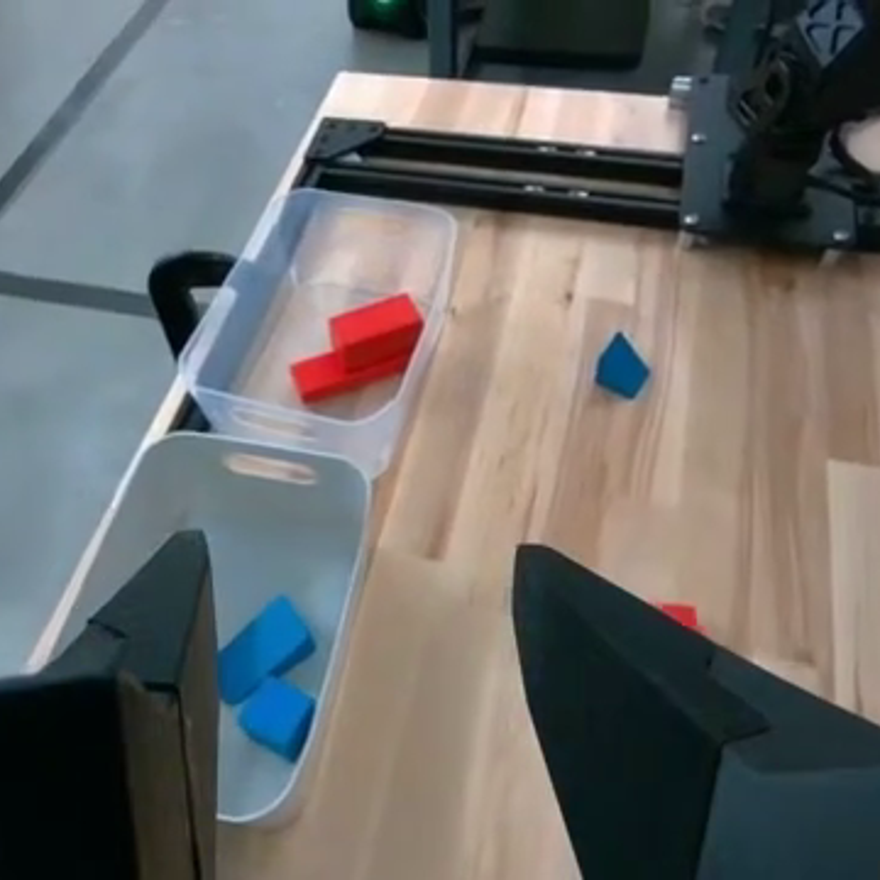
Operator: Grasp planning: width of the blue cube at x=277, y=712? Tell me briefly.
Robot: Just about 35 millimetres.
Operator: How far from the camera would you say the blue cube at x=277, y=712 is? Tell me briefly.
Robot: Depth: 418 millimetres.
